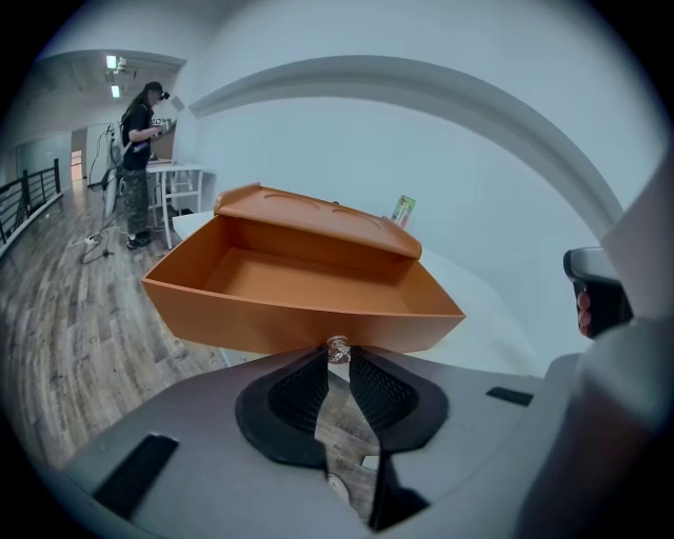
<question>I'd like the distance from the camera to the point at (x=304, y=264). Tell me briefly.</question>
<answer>The range from the camera to the point at (x=304, y=264) is 0.186m.</answer>
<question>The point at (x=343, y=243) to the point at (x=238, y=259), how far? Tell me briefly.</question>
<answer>Measured in 3D, the distance from the point at (x=343, y=243) to the point at (x=238, y=259) is 0.124m.</answer>
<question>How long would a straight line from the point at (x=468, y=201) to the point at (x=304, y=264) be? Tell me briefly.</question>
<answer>The actual distance between the point at (x=468, y=201) and the point at (x=304, y=264) is close to 0.778m.</answer>
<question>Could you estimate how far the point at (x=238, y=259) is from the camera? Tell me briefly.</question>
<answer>The distance between the lens and the point at (x=238, y=259) is 0.153m.</answer>
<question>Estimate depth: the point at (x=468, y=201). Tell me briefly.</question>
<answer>The distance from the camera to the point at (x=468, y=201) is 0.560m.</answer>
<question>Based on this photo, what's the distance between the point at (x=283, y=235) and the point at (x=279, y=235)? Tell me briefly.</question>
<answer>The estimated distance from the point at (x=279, y=235) to the point at (x=283, y=235) is 0.005m.</answer>
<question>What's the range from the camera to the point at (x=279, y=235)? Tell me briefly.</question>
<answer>The point at (x=279, y=235) lies at roughly 0.180m from the camera.</answer>
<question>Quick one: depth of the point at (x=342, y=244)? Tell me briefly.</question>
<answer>Looking through the camera, the point at (x=342, y=244) is about 0.199m away.</answer>
